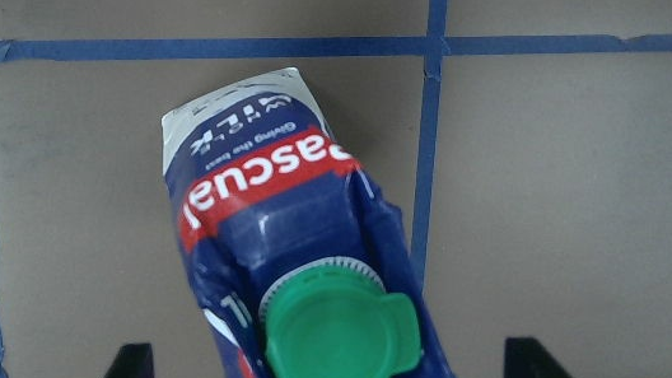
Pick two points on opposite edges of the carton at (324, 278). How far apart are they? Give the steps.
True size ≈ 4.8 cm
Endpoints: (208, 323), (407, 247)
Size in pixels = √((407 − 208)² + (323 − 247)²) = 213 px
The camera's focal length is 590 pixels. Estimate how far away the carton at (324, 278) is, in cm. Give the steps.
Distance = focal length × true size / size in pixels = 590 × 4.8 / 213 = 13.3 cm
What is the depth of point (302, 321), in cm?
13.0
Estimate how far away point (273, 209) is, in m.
0.141
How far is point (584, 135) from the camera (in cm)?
34.3
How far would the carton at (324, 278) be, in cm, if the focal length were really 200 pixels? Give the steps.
Distance = focal length × true size / size in pixels = 200 × 4.8 / 213 = 4.5 cm
